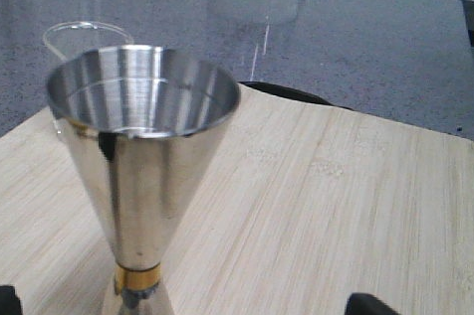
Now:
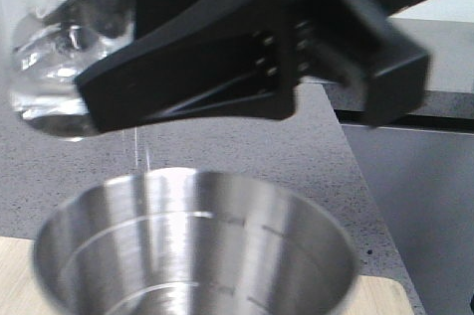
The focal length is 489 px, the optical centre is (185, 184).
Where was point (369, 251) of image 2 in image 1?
[459, 129]
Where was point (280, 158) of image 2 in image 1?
[397, 52]
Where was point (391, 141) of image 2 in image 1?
out of view
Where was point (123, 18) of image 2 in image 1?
out of view
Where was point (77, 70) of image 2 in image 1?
out of view
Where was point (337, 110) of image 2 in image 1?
[472, 31]
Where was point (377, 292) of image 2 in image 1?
[454, 145]
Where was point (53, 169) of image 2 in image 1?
[189, 28]
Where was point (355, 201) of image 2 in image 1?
[459, 93]
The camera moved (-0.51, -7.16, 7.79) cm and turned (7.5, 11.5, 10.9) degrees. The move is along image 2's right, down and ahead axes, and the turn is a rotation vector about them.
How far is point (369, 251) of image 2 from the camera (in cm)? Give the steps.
Same point in image 1: (459, 129)
Lens distortion: small
Without the rotation = (459, 129) rotated by (-7.5, -11.5, -10.9) degrees = (332, 158)
Shift in y = 158 − 251 = -93 px
Pixels from centre = 158 − 184 = -26 px
Depth = (focal length × move down − pixels from centre × move ahead) ÷ shift = (489 × (-7.16) − (-26) × 7.79) ÷ (-93) = (-3501.24 − (-202.54)) ÷ (-93) = -3298.7 ÷ (-93) = 35.5 cm
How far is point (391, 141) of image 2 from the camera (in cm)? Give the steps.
Same point in image 1: out of view, so can't triangulate
Depth by eye ≈ 77.1 cm
